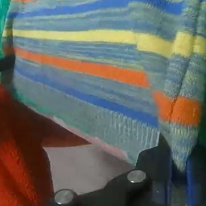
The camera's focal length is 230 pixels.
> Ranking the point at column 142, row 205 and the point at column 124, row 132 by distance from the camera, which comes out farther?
the point at column 124, row 132
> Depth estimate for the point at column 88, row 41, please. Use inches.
8 inches
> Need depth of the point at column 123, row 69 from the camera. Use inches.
6 inches
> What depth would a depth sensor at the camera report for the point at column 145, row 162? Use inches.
4 inches
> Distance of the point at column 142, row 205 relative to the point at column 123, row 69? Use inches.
4 inches
